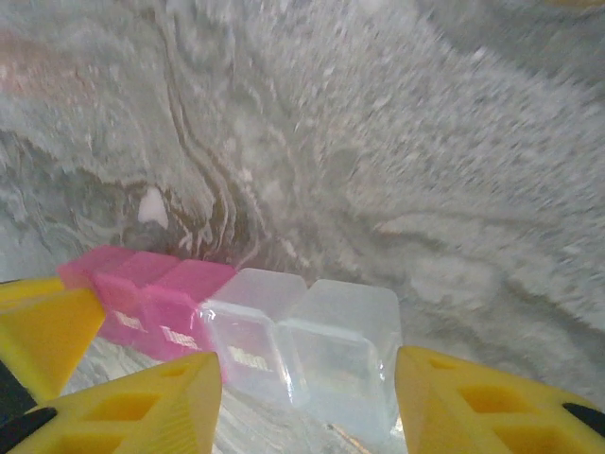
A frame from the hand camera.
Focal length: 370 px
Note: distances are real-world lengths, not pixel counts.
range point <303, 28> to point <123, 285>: 0.111 meters
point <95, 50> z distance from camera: 0.194 meters
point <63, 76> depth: 0.210 meters
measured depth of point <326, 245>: 0.128 meters
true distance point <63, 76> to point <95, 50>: 0.032 meters
